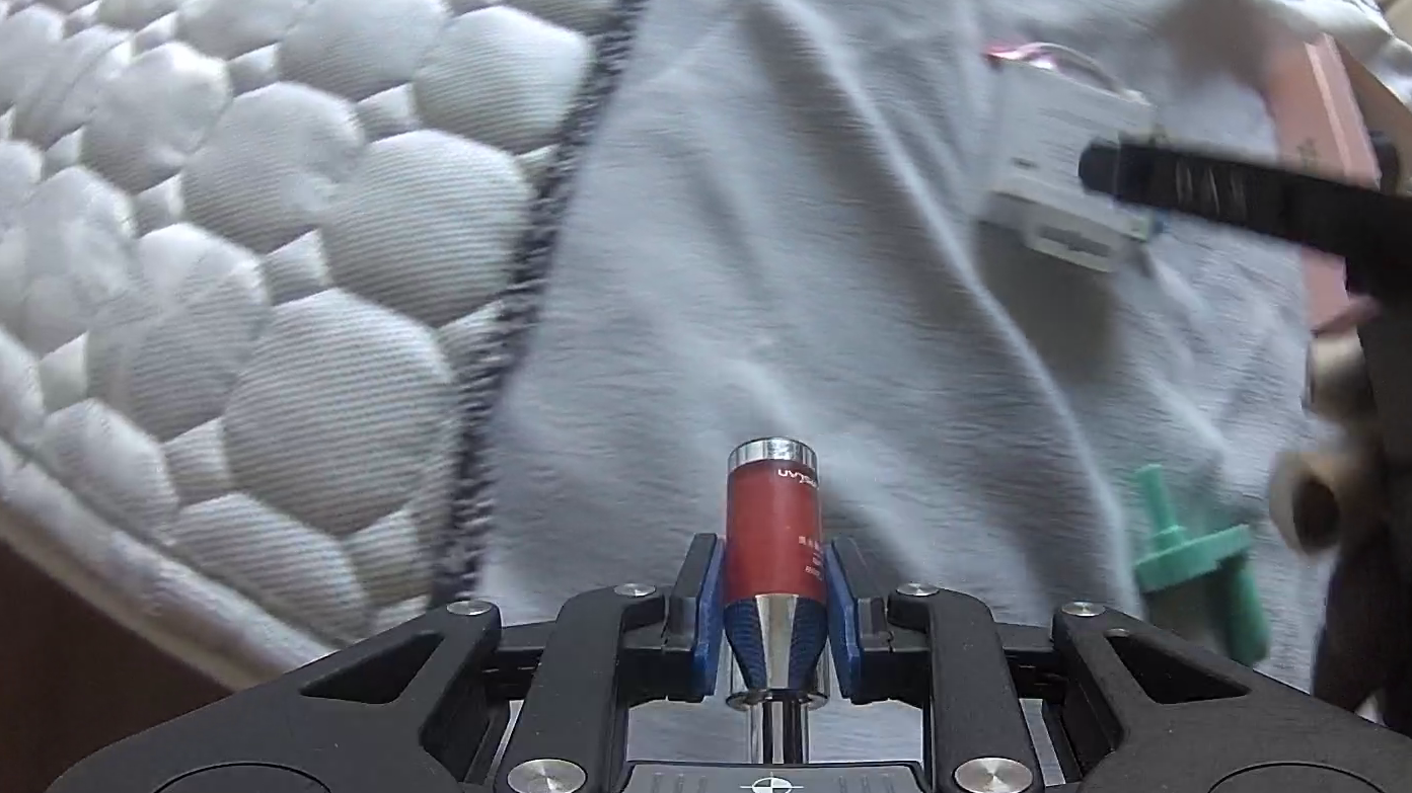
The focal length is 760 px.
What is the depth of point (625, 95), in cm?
26.7
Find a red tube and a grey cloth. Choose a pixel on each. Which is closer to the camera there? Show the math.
Red tube: pixel (774, 512), depth ≈ 13.7 cm
Grey cloth: pixel (774, 252), depth ≈ 25.3 cm
Compare the depths: 13.7 < 25.3
Closer: red tube
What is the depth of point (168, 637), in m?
0.168
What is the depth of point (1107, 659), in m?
0.079
